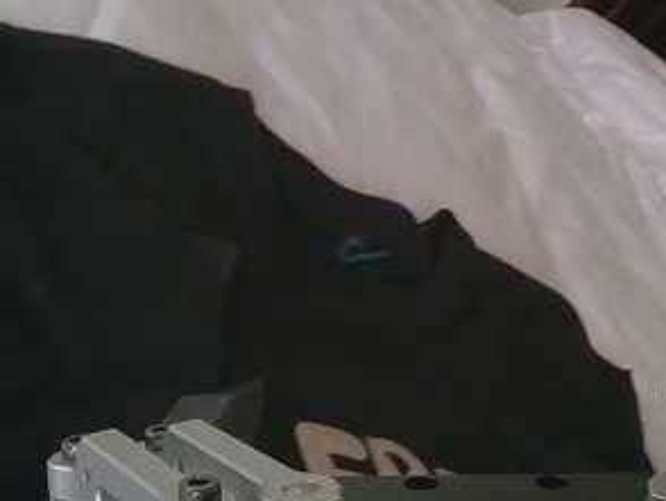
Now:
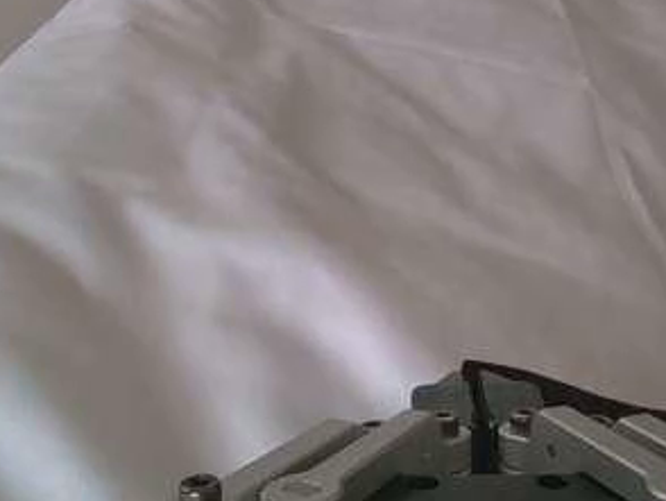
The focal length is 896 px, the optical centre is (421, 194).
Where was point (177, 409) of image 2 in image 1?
out of view
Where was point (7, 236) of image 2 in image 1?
out of view
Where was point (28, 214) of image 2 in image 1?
out of view
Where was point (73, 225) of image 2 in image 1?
out of view
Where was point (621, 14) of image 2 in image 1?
out of view
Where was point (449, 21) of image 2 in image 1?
out of view
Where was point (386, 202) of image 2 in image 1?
out of view
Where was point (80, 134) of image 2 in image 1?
out of view
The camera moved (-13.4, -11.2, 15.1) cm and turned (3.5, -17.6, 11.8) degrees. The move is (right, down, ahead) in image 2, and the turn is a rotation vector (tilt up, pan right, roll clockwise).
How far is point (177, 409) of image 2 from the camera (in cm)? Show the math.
Same point in image 1: out of view, so can't triangulate
Depth ≈ 24.0 cm
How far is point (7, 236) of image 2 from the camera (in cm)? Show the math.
Same point in image 1: out of view, so can't triangulate
Depth ≈ 26.7 cm
